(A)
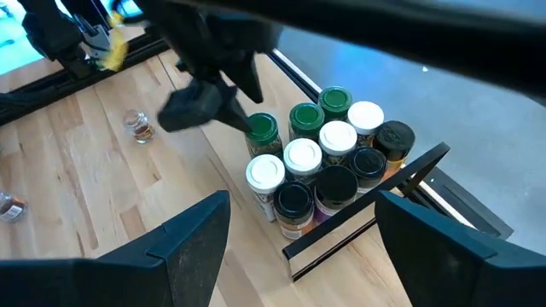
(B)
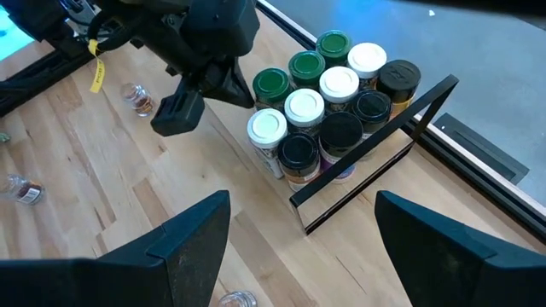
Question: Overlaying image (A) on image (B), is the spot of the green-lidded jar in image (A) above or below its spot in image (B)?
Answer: below

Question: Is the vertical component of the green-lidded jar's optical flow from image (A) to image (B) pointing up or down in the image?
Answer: up

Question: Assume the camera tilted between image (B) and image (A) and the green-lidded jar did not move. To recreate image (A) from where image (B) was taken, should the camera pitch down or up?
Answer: up

